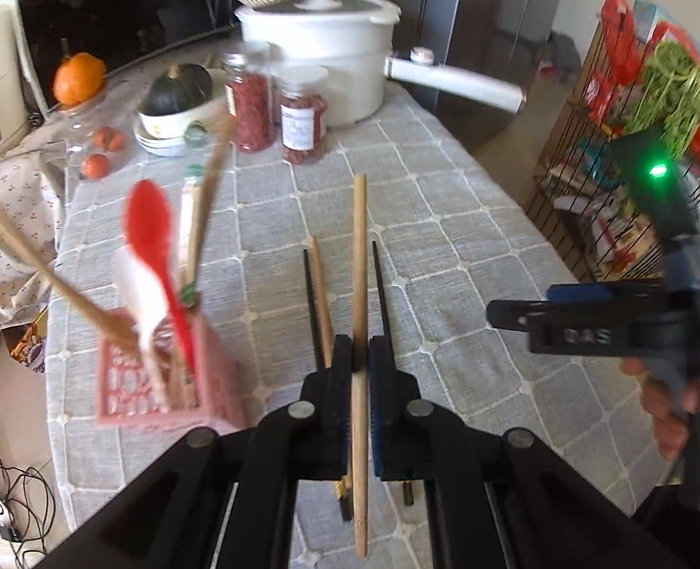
Prompt: Find the depth of the surface at [392, 376]. (in metres)
Response: 0.093 m

Prompt: What depth would a depth sensor at the camera report for the surface at [499, 34], in metres?
Response: 0.538 m

Prompt: For this image, determine the depth of the surface at [563, 183]. (in metres)
Response: 0.504 m

Prompt: Which object, the surface at [542, 82] or the surface at [169, 263], has more distance to the camera?
Response: the surface at [542, 82]

